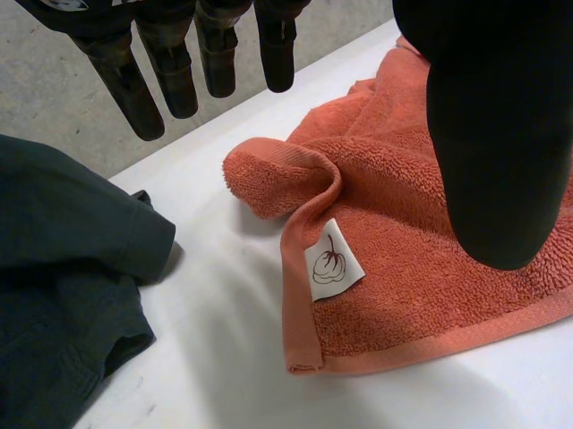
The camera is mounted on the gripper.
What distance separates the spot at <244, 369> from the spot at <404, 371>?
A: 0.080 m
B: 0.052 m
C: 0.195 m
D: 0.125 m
A

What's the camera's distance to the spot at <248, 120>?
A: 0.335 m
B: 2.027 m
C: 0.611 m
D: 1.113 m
C

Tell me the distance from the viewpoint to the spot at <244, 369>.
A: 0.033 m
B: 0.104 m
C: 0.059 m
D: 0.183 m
D

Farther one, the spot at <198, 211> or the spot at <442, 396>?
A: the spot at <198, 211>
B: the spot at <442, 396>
A

